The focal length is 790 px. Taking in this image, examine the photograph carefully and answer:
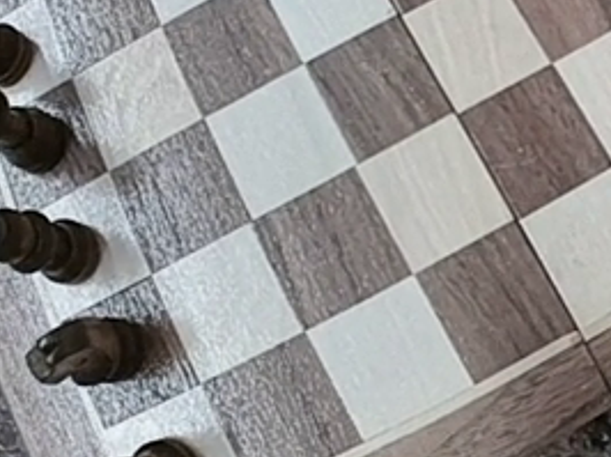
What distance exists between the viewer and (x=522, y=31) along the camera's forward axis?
0.191m

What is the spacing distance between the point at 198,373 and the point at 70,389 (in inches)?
1.45

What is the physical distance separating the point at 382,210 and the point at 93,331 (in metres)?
0.075

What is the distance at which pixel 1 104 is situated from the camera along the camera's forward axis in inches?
7.18

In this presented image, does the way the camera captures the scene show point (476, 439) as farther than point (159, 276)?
No

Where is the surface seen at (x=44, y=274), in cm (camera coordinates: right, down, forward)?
(-6.6, 1.3, 19.3)

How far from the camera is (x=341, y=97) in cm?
19.8

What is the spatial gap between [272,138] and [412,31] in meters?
0.046

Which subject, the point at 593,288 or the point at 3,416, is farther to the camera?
the point at 3,416

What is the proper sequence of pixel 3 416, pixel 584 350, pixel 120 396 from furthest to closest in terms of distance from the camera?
1. pixel 3 416
2. pixel 120 396
3. pixel 584 350

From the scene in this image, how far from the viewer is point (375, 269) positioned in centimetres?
19.1

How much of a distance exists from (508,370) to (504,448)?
0.019 m

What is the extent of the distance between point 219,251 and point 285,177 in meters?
0.025

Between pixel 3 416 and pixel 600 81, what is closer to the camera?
pixel 600 81

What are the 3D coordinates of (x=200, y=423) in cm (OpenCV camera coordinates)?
(-2.7, 4.9, 19.4)

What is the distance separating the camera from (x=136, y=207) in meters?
0.205

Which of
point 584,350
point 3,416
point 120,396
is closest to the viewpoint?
point 584,350

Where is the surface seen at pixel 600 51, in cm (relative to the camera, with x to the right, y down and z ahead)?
(7.5, -4.4, 18.6)

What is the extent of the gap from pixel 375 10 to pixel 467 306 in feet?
0.262

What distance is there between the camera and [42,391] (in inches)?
7.98

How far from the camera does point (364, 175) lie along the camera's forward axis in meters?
0.194

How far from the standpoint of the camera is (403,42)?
197mm

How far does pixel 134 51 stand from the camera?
21.1 centimetres
